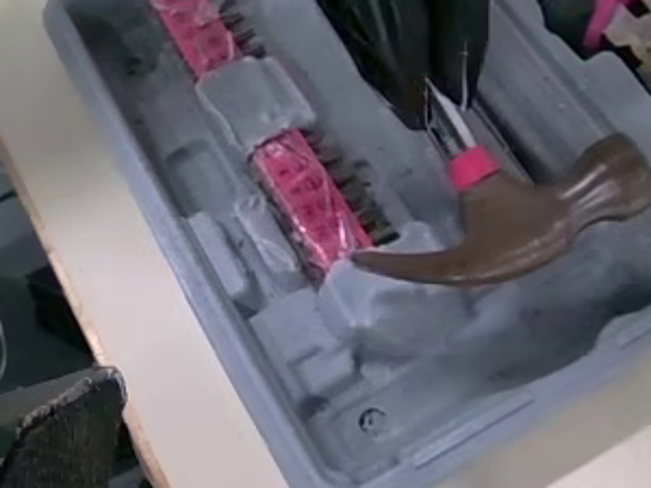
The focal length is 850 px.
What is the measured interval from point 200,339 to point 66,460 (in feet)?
0.545

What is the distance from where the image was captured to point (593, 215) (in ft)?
0.653

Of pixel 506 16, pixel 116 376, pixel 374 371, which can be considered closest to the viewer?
pixel 116 376

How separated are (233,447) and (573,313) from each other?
0.329 feet

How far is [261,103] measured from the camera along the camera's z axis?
0.266m

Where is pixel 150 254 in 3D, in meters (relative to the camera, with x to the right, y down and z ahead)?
(-0.054, 0.004, 0.265)

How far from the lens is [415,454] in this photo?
0.206 m

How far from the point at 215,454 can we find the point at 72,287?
0.237ft

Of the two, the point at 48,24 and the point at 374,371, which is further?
the point at 48,24

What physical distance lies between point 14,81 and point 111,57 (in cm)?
3.8

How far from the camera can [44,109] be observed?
29.7 cm

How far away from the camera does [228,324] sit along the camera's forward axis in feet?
0.765

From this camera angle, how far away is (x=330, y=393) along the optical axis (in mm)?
228

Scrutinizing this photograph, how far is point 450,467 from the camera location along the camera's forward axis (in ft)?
0.674

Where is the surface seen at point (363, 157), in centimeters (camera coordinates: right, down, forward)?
(1.1, -2.6, 26.1)

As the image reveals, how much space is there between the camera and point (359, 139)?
0.264 metres

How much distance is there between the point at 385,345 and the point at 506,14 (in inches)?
4.43

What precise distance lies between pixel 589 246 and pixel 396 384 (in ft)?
0.214

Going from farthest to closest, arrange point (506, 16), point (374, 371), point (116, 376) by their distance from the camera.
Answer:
point (506, 16) → point (374, 371) → point (116, 376)

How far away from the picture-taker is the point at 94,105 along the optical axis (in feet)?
0.901

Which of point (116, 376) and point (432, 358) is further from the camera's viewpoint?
point (432, 358)

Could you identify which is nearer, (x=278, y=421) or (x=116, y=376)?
(x=116, y=376)

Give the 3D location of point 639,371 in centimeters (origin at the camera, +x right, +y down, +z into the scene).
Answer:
(8.5, 3.5, 22.6)
